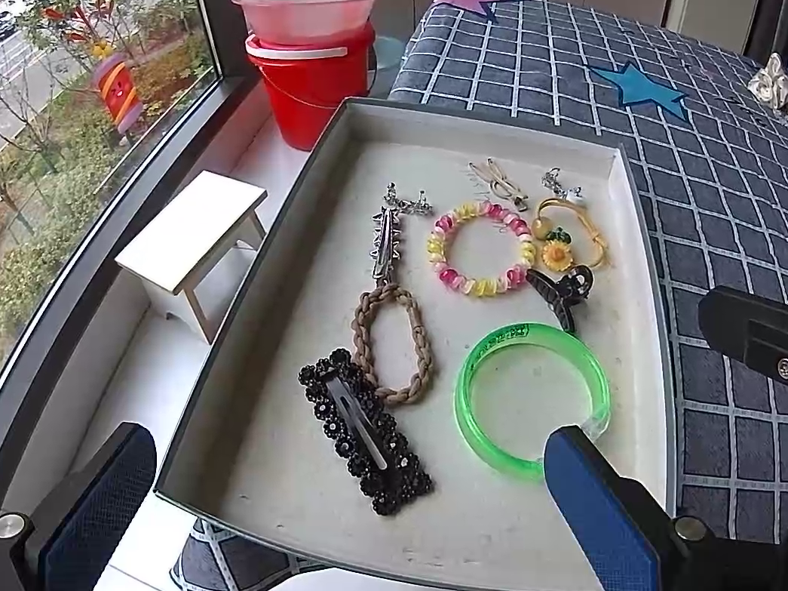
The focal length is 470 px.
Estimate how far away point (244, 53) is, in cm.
119.1
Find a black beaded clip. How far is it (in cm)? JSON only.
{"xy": [348, 409], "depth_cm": 20.6}
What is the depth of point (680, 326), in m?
0.229
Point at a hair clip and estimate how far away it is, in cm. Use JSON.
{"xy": [491, 173], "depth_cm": 30.9}
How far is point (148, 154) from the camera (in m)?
1.008
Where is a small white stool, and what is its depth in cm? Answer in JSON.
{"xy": [176, 249], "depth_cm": 81.7}
